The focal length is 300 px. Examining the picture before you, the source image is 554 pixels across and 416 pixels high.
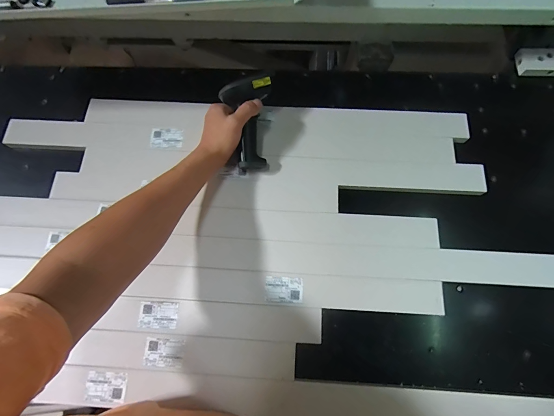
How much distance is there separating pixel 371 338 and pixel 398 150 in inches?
12.78

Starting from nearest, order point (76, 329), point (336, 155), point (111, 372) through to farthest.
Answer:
point (76, 329)
point (111, 372)
point (336, 155)

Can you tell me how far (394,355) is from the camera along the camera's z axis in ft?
1.479

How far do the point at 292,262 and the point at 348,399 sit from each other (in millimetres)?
204

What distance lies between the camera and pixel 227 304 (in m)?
0.465

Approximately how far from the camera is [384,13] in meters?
0.468

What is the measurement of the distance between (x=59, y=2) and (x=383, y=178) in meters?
0.530

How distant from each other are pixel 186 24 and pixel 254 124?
20.00 inches

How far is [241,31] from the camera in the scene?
0.833m

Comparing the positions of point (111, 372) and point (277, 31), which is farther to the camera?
point (277, 31)

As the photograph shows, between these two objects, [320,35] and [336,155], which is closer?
[336,155]

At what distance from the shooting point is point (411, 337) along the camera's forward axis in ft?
1.499

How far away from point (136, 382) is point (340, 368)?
0.976ft

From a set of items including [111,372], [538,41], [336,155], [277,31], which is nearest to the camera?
[111,372]

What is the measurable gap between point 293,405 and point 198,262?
0.815ft

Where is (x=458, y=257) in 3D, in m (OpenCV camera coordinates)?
(0.283, 0.077, 0.470)

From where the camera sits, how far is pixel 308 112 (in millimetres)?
549

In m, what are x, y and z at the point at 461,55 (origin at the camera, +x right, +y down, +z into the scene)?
(0.582, -0.482, 0.951)

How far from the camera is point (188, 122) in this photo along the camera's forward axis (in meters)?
0.551

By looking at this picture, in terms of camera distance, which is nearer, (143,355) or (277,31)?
(143,355)

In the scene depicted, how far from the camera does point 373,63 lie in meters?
0.845

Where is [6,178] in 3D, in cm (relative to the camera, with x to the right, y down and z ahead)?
(-52.2, -5.7, 58.2)

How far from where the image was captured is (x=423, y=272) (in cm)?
46.9
